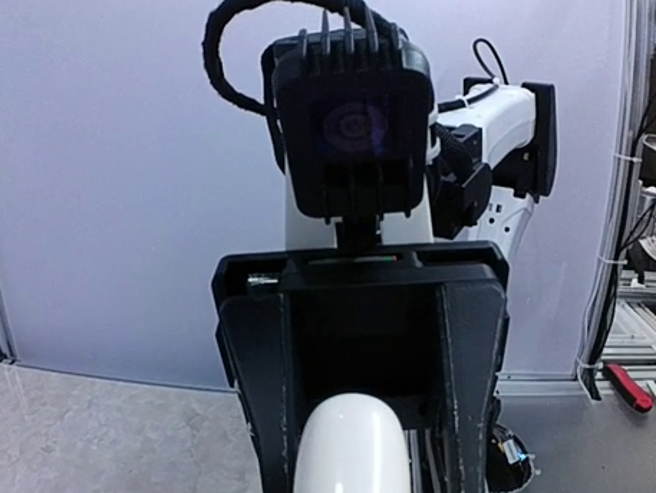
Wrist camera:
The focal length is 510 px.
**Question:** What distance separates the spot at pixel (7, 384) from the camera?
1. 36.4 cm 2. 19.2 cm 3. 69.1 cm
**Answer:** 3. 69.1 cm

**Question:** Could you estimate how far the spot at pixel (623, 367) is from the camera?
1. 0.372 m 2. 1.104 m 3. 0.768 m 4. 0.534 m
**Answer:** 3. 0.768 m

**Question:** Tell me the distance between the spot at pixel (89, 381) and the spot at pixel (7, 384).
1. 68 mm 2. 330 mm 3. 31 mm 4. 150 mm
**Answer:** 4. 150 mm

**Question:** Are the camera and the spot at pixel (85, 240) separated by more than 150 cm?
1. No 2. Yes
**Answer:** 1. No

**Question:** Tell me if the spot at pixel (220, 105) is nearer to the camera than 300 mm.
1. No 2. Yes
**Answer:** 1. No

